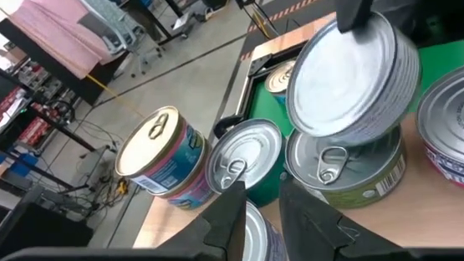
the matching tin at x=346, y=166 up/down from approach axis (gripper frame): down 0.023 meters
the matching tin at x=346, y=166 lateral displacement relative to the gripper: right 0.064 meters
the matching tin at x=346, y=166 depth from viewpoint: 0.187 meters
